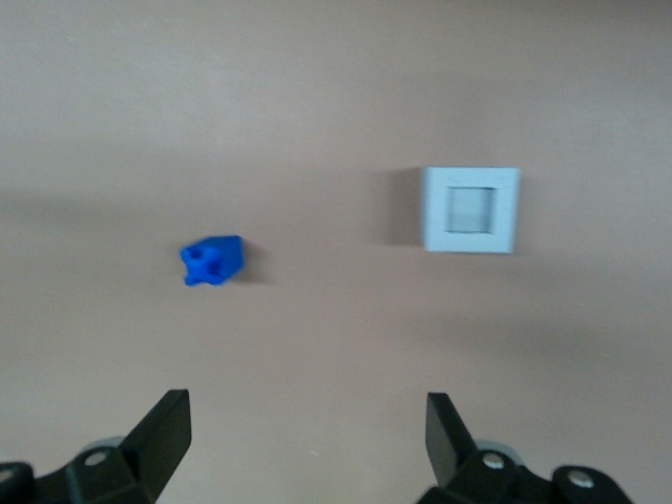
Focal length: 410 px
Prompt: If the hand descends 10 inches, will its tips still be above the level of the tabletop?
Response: Yep.

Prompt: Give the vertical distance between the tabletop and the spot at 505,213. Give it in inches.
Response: 3.1

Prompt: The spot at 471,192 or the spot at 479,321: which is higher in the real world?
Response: spot at 471,192

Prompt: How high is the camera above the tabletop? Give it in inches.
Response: 20.5

